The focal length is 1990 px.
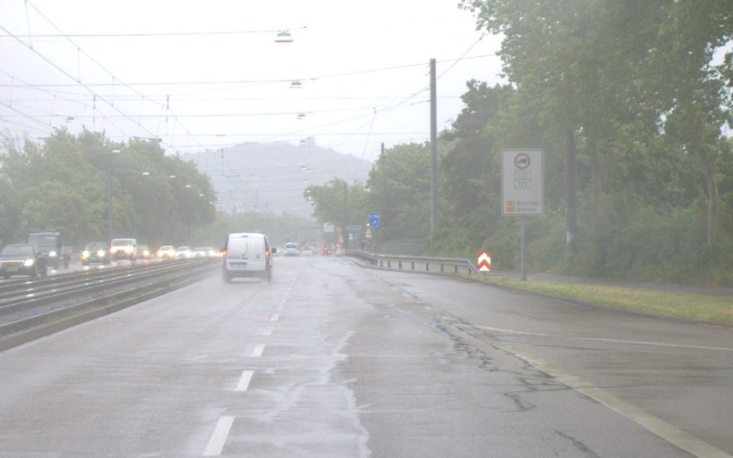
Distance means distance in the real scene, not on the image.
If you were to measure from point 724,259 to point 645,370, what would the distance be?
44.2 m

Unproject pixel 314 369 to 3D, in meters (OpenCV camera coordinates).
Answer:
(-0.58, 1.58, 22.44)

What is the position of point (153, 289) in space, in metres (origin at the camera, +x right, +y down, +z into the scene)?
(-5.14, 1.45, 47.88)

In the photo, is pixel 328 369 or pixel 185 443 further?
pixel 328 369

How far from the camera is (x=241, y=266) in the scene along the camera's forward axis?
6997 centimetres

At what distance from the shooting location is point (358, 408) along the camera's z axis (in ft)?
57.7

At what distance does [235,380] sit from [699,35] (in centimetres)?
3435

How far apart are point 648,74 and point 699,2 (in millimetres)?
4438

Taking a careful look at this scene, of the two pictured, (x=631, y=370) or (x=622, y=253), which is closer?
(x=631, y=370)

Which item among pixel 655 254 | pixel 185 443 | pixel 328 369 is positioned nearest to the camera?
pixel 185 443

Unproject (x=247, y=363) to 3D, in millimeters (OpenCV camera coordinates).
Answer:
(-1412, 1591, 23583)

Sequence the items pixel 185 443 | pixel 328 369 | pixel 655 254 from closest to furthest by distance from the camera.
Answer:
pixel 185 443 < pixel 328 369 < pixel 655 254

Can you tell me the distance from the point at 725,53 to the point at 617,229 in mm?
25416

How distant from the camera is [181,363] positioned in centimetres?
2335

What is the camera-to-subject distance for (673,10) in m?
54.1

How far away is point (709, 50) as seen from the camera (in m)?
62.0

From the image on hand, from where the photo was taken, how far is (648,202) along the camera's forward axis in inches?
3046

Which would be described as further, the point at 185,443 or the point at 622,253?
the point at 622,253

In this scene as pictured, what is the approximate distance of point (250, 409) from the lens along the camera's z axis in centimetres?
1739

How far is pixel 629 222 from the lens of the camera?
76.9m

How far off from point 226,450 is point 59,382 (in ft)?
20.7

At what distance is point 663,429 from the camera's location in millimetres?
15738

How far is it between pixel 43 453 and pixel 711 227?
55.8m
